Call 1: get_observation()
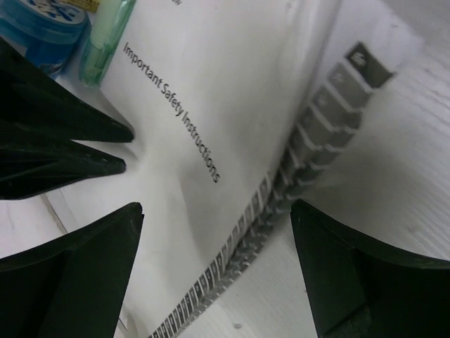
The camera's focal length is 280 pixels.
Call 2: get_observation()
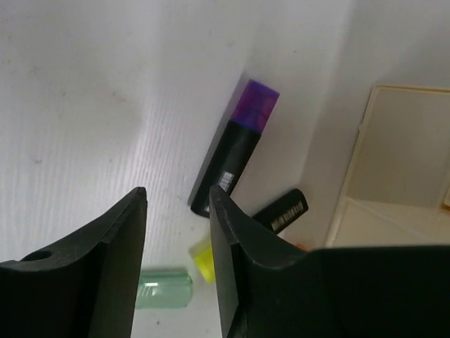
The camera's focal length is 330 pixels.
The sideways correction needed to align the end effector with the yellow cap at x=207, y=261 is 0.019 metres to the right.
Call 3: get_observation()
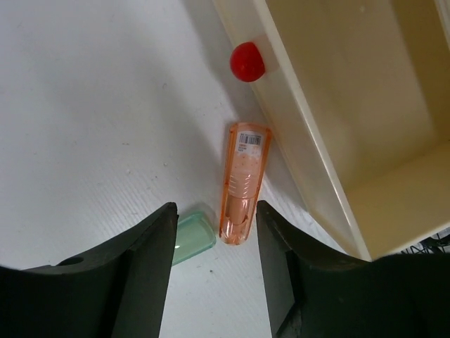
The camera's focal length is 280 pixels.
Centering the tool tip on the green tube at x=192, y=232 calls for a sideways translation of 0.017 metres to the left.
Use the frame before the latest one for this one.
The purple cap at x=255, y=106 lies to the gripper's right.
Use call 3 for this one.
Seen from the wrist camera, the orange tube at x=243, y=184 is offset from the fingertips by 0.016 metres to the right.
